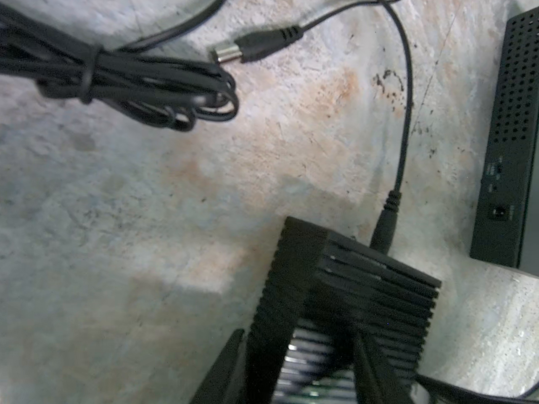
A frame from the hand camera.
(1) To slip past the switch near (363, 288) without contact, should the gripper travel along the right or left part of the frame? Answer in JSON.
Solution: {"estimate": "left"}
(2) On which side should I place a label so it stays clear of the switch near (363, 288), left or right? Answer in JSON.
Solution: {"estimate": "left"}
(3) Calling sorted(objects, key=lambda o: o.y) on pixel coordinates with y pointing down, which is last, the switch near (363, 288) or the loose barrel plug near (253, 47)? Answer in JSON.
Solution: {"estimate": "the switch"}
